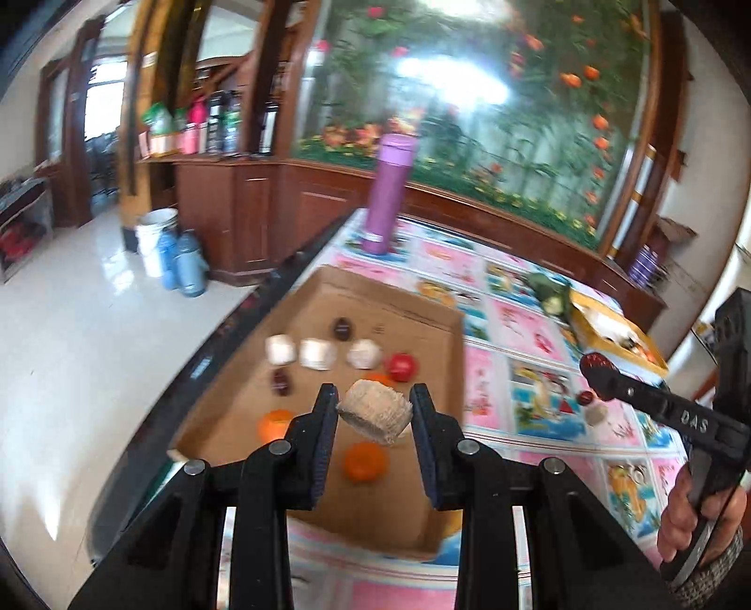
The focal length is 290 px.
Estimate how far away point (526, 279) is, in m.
0.581
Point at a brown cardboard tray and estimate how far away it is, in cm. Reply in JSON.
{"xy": [425, 338], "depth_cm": 36.5}
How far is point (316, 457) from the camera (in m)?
0.078
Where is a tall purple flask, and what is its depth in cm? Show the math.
Pixel: (389, 194)
Edge pixels: (371, 190), (404, 197)
Size in pixels = √((404 - 371)² + (197 - 190)²) = 34 px
Actual size ≈ 5.8 cm
Depth = focal length × actual size / size in pixels = 290 × 5.8 / 34 = 49.5 cm
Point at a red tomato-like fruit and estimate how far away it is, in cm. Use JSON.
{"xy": [402, 366], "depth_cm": 28.7}
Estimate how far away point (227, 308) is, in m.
1.410
